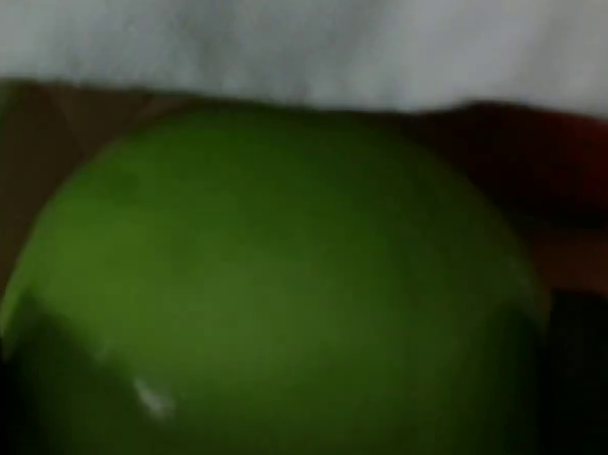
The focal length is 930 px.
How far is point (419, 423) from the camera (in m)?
0.096
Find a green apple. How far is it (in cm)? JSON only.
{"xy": [273, 280], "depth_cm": 9.7}
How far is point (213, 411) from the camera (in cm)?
9.3
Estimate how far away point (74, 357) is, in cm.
10.1
